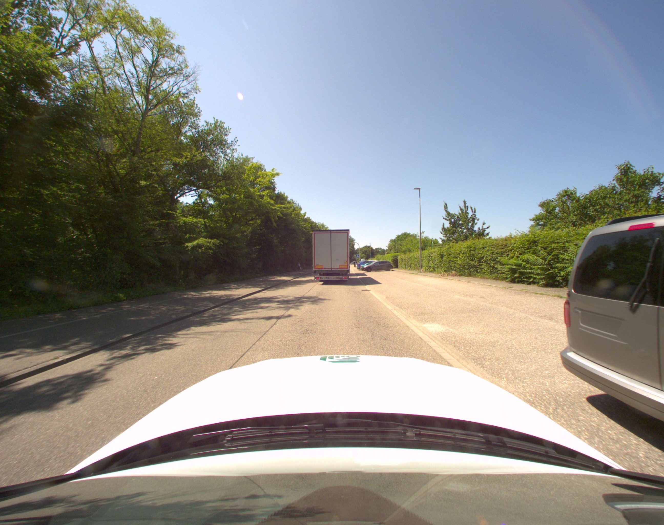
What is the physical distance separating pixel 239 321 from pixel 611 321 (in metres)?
6.76

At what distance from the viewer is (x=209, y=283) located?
58.0 feet

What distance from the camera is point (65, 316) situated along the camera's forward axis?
7.17m

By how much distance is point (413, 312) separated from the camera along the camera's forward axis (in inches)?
289

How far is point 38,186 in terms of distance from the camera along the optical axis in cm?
731

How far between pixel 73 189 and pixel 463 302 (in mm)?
13874

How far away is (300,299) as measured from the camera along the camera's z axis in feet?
33.5

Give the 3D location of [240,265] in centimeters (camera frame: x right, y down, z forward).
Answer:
(-876, 37, 2273)

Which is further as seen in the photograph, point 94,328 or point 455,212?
point 455,212

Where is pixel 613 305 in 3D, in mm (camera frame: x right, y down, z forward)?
(2323, 371, 2086)

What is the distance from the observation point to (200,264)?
18.9 meters

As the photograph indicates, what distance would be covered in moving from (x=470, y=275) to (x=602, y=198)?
8.01m

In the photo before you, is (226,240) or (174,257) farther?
(226,240)

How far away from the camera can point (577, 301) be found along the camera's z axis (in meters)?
2.46

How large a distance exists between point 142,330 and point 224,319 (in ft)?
6.07

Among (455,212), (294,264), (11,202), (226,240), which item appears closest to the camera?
(11,202)

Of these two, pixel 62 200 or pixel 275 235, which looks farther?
pixel 275 235

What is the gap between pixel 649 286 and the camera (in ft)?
6.01

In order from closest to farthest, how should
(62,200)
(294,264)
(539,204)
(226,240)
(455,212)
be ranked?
(62,200) → (539,204) → (226,240) → (455,212) → (294,264)

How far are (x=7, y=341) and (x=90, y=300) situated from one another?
185 inches

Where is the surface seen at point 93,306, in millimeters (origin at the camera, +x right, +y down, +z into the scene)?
(-8527, 1583, 8729)

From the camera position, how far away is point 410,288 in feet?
42.8

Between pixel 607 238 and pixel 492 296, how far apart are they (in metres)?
7.79
